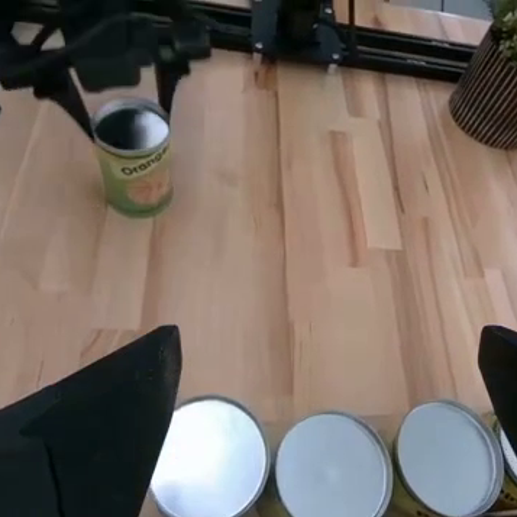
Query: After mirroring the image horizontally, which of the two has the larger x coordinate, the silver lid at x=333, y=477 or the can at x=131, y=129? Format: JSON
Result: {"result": "the can"}
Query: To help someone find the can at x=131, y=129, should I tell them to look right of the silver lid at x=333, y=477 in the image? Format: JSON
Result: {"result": "no"}
